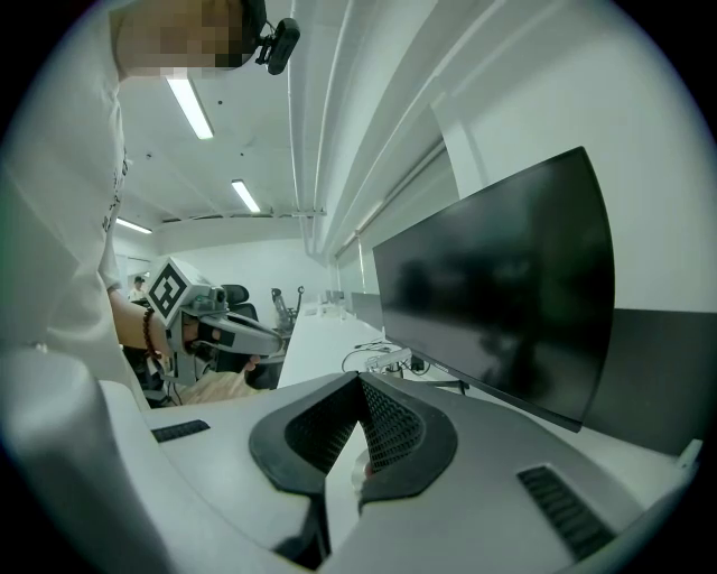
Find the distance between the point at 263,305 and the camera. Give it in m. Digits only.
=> 3.57
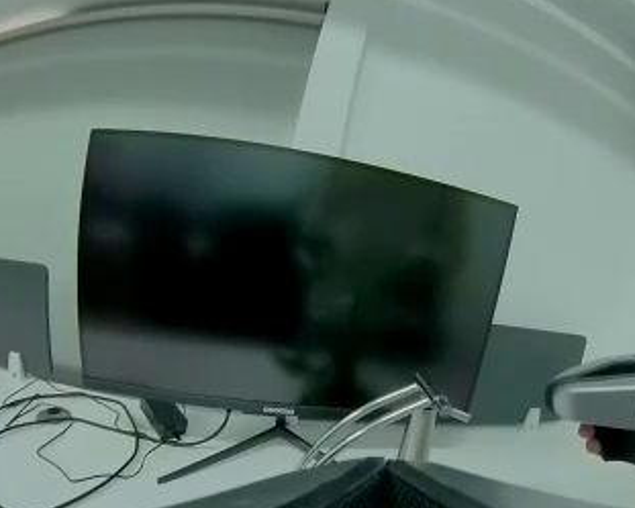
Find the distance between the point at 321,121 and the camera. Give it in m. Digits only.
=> 0.62
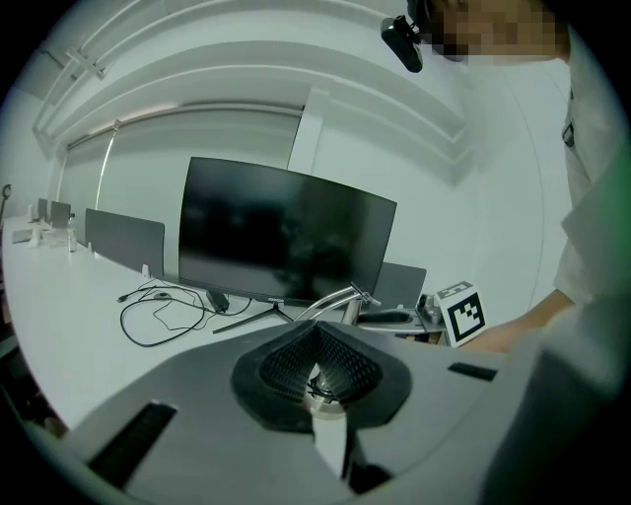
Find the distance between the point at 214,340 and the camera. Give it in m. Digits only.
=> 0.31
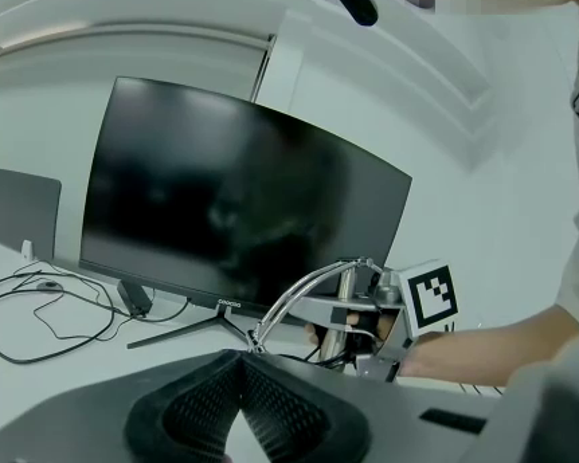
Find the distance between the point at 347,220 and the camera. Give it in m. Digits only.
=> 0.40
